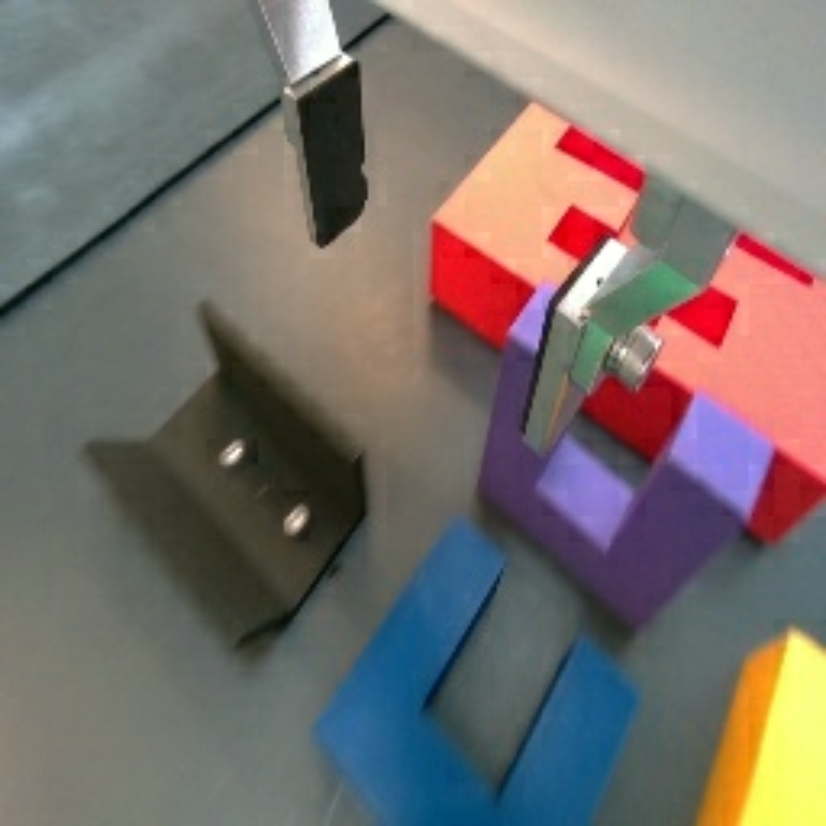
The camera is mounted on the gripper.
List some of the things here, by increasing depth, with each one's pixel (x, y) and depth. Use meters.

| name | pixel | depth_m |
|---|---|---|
| yellow block | [769, 769] | 0.194 |
| blue U-shaped block | [382, 734] | 0.205 |
| purple U-shaped block | [634, 550] | 0.221 |
| black metal bracket | [250, 492] | 0.278 |
| red block | [530, 208] | 0.312 |

